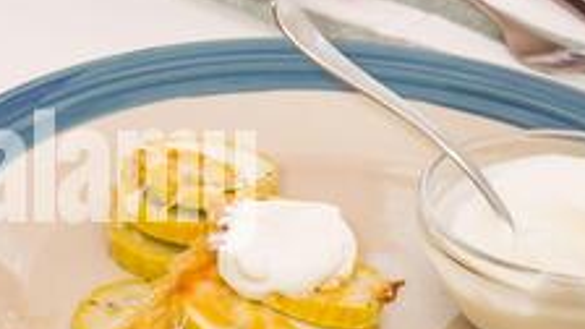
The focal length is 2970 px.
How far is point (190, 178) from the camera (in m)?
0.960
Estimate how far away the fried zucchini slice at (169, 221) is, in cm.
94.2
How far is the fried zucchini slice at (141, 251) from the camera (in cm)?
94.6
